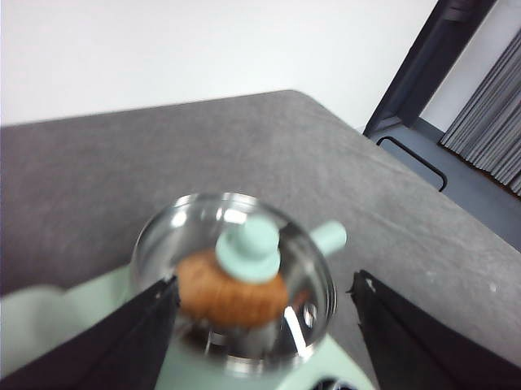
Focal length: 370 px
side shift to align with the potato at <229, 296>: 3 centimetres to the left
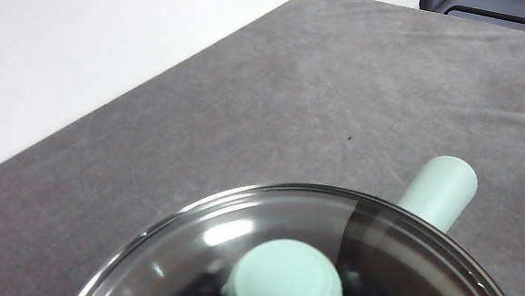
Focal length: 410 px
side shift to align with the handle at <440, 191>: 8 centimetres to the right
